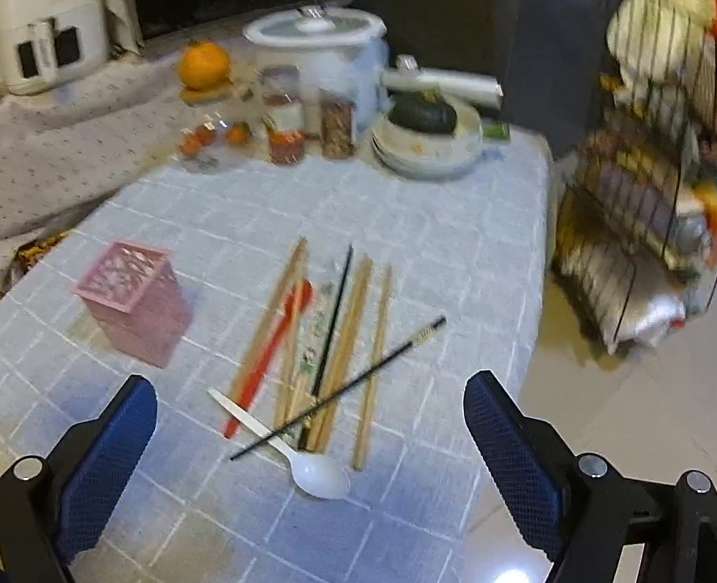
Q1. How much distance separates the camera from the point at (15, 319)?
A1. Roughly 0.408m.

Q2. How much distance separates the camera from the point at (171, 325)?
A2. Roughly 0.389m.

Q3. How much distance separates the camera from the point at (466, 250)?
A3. Roughly 0.504m.

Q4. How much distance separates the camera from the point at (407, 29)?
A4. Roughly 0.874m.

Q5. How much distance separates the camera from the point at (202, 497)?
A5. Roughly 0.306m.

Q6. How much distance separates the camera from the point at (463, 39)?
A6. Roughly 0.771m.

